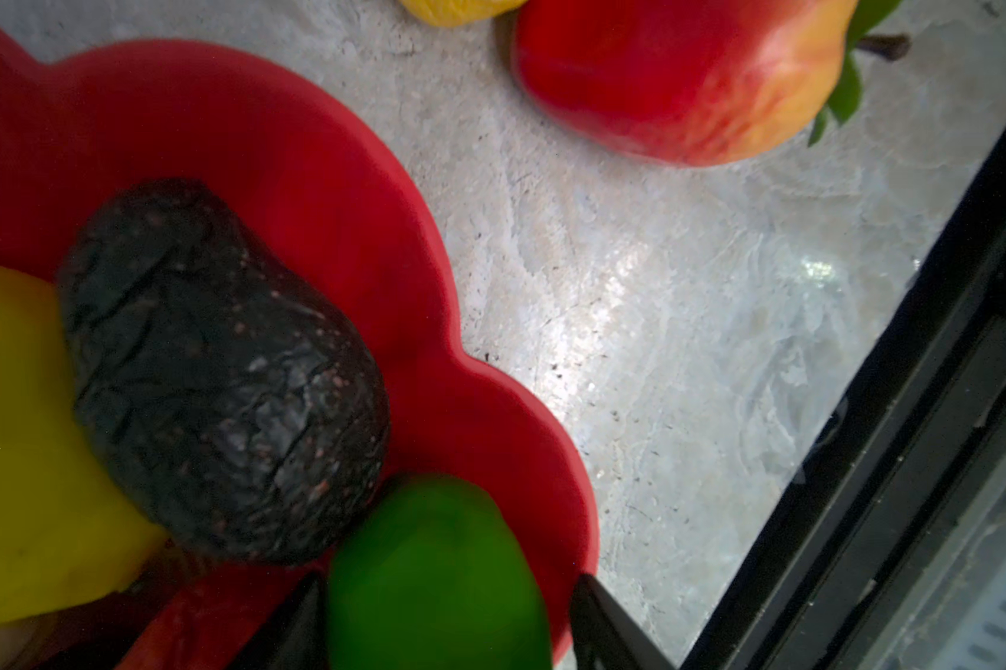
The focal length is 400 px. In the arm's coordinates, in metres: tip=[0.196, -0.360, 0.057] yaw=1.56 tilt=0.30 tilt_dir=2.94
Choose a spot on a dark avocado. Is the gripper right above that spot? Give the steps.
Dark avocado: pixel (232, 404)
Going straight down, the gripper lands at: (443, 594)
Error right in the picture ≈ -0.040 m
Error up in the picture ≈ 0.047 m
Picture right, in the arm's axes = (cos(yaw), sin(yaw)) = (cos(1.56), sin(1.56)) = (0.011, 1.000)
Picture up, in the arm's axes = (-sin(yaw), cos(yaw)) = (-1.000, 0.011)
Move = error right * picture right + error up * picture up = -0.040 * (0.011, 1.000) + 0.047 * (-1.000, 0.011) = (-0.047, -0.039) m
Goal = tip + move = (0.196, -0.360) + (-0.047, -0.039) = (0.149, -0.399) m
Distance to move = sqrt((-0.047)^2 + (-0.039)^2) = 0.061 m
Lined up (within 0.02 m)? 0.061 >= 0.02, so no
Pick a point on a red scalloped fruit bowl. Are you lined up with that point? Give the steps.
Red scalloped fruit bowl: pixel (20, 138)
Going straight down, the gripper lands at: (443, 594)
Error right in the picture ≈ -0.086 m
Error up in the picture ≈ 0.095 m
Picture right, in the arm's axes = (cos(yaw), sin(yaw)) = (cos(1.56), sin(1.56)) = (0.011, 1.000)
Picture up, in the arm's axes = (-sin(yaw), cos(yaw)) = (-1.000, 0.011)
Move = error right * picture right + error up * picture up = -0.086 * (0.011, 1.000) + 0.095 * (-1.000, 0.011) = (-0.096, -0.085) m
Goal = tip + move = (0.196, -0.360) + (-0.096, -0.085) = (0.100, -0.445) m
Distance to move = sqrt((-0.096)^2 + (-0.085)^2) = 0.128 m
Lined up (within 0.02 m)? 0.128 >= 0.02, so no
